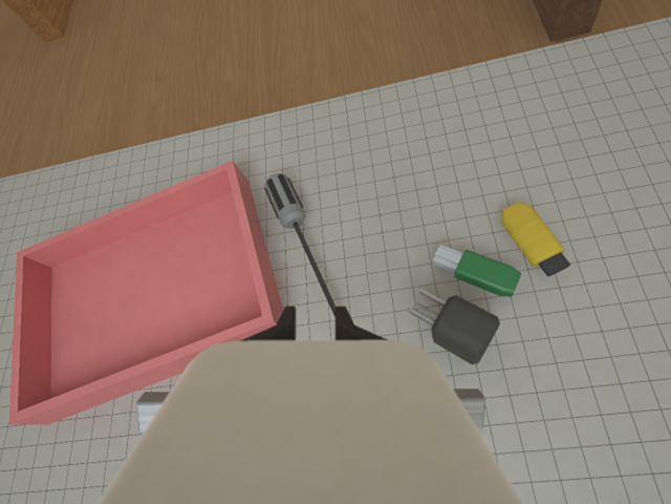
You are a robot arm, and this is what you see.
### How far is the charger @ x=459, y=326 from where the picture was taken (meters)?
0.209 m

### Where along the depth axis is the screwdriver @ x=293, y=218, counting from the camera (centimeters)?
28.0 cm

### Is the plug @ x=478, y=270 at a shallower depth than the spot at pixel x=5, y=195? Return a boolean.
true

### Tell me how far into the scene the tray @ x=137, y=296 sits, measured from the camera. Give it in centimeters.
30.0 cm

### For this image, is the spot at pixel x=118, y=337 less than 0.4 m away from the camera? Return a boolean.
true

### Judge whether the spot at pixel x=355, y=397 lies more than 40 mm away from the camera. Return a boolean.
true

